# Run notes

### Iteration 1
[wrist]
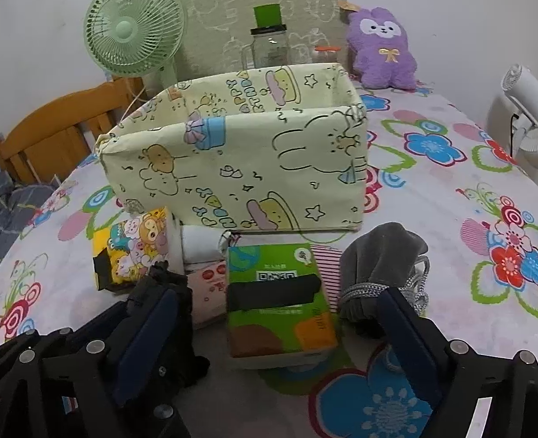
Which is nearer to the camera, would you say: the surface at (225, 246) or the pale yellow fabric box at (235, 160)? the pale yellow fabric box at (235, 160)

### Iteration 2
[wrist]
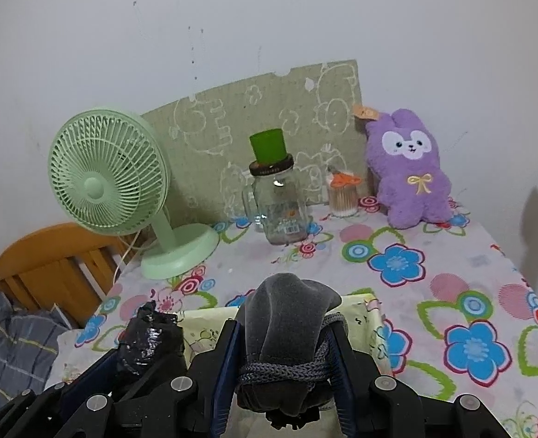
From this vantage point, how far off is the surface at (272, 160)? about 43.9 cm
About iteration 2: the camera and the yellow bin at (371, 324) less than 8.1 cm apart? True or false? false
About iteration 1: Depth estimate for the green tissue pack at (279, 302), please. about 14.1 cm
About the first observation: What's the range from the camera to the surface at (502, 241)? about 16.3 cm
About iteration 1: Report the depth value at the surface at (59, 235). about 26.9 cm
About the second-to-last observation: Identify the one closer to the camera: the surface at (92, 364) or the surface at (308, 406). the surface at (92, 364)
